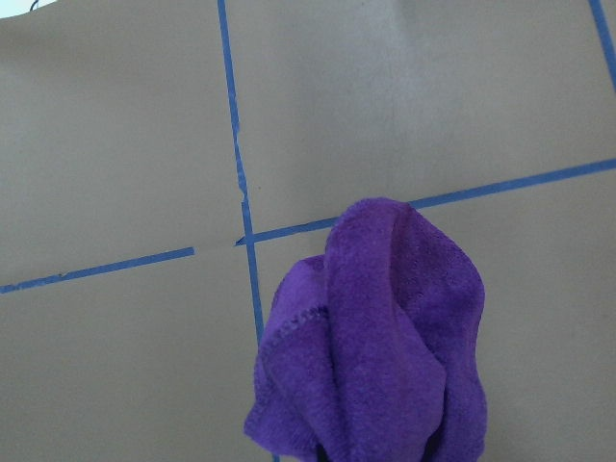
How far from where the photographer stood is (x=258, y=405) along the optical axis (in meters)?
0.136

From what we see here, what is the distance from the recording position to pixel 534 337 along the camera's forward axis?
1.395 ft

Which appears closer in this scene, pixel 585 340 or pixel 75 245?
pixel 585 340

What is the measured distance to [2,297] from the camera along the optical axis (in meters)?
0.598

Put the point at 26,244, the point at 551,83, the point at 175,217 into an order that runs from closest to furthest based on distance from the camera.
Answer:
the point at 551,83 < the point at 175,217 < the point at 26,244

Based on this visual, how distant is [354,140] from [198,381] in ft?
1.071

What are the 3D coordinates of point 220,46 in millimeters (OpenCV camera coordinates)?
(-111, -230, 559)

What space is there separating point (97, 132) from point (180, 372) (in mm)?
332

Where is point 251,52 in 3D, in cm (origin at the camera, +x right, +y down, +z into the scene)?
(-7.1, -21.7, 54.6)

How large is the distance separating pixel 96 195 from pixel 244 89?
0.779 ft

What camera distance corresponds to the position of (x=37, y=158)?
0.613m

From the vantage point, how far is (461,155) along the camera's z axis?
46.5cm

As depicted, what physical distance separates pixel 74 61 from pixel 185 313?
0.390m

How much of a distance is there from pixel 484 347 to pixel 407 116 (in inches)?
9.92

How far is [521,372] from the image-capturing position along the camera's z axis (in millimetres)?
424

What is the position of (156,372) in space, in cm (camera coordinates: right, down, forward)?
(-18.0, 16.9, 52.4)

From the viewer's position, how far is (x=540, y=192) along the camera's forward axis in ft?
1.443

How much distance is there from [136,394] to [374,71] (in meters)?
0.467

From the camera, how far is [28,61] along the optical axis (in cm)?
64.0

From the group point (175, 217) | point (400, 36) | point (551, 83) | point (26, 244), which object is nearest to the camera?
point (551, 83)

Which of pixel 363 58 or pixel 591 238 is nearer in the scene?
pixel 591 238

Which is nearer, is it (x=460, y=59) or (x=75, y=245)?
(x=460, y=59)

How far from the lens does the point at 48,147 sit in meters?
0.610
